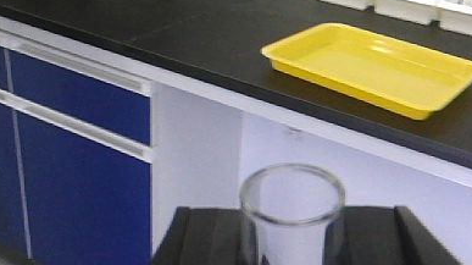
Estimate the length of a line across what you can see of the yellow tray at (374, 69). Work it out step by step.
Physical span ≈ 33.9 cm
Opposite edges: (278, 41), (458, 94)
Span in pixels = √((458 - 278)² + (94 - 41)²) = 188 px
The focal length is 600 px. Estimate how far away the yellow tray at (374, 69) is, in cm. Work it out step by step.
Distance = focal length × physical span / span in pixels = 600 × 33.9 / 188 = 108.2 cm
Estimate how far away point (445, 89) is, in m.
1.061
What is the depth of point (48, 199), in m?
1.459
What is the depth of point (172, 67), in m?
1.083
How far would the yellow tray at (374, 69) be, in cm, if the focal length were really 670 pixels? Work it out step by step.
Distance = focal length × physical span / span in pixels = 670 × 33.9 / 188 = 120.8 cm
